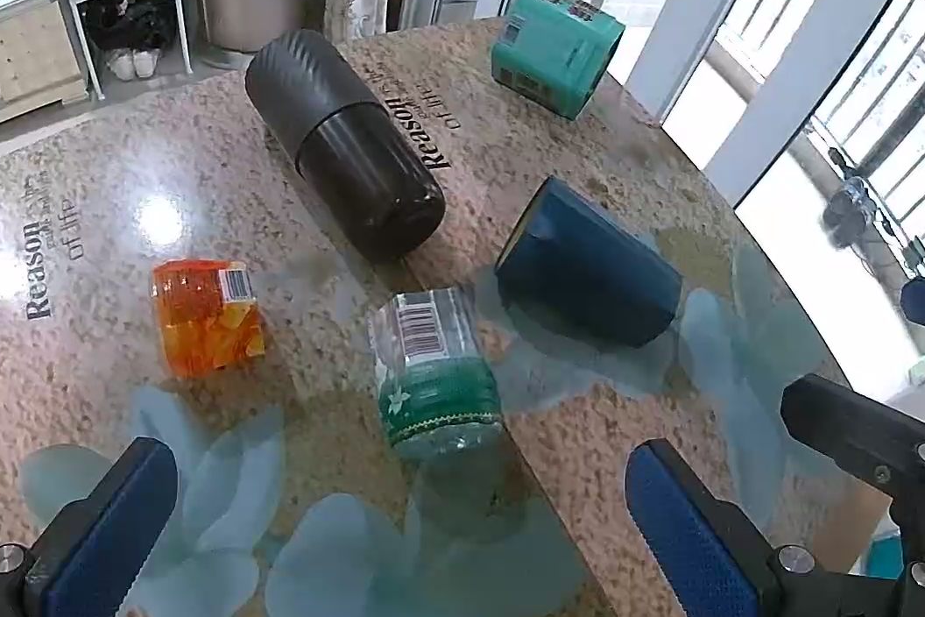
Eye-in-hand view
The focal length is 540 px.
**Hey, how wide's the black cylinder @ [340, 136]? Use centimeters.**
It measures about 6.9 cm.

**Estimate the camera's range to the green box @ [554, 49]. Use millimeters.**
It's roughly 409 mm from the lens.

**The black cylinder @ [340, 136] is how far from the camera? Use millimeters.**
Approximately 328 mm.

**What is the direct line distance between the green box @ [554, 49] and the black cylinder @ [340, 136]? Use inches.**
Straight line: 8.3 in.

